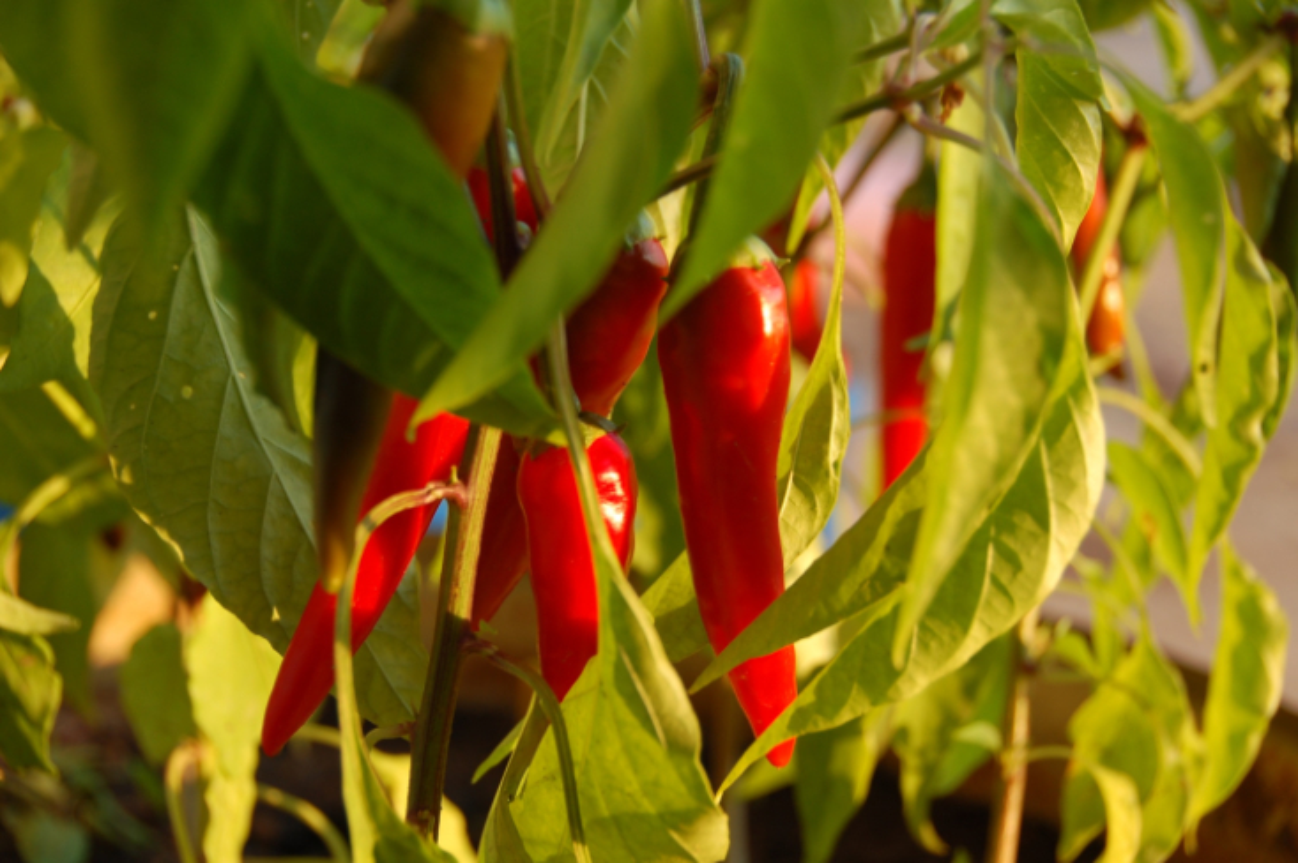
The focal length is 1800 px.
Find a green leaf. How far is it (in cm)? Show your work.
Location: (221, 453)
Edges: (105, 248), (374, 718)
Size in the image = sqrt((374 - 105)^2 + (718 - 248)^2) = 542 px
Actual size: about 11.3 cm
Depth = focal length * actual size / size in the image = 1800 * 11.3 / 542 = 37.5 cm
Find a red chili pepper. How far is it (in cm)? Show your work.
Location: (732, 464)
Edges: (722, 273), (775, 764)
Size in the image = sqrt((775 - 722)^2 + (764 - 273)^2) = 494 px
Actual size: about 9.8 cm
Depth = focal length * actual size / size in the image = 1800 * 9.8 / 494 = 35.7 cm
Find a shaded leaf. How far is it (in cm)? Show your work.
Location: (158, 694)
Edges: (154, 626), (161, 763)
Size in the image = sqrt((161 - 154)^2 + (763 - 626)^2) = 137 px
Actual size: about 4.3 cm
Depth = focal length * actual size / size in the image = 1800 * 4.3 / 137 = 56.5 cm
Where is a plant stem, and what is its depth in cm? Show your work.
Location: (451, 632)
Edges: (419, 830), (483, 427)
Size in the image = sqrt((483 - 419)^2 + (830 - 427)^2) = 408 px
Actual size: about 7.8 cm
Depth = focal length * actual size / size in the image = 1800 * 7.8 / 408 = 34.4 cm
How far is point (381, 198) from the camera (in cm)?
25.7
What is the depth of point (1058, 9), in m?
0.329
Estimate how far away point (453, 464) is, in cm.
35.8
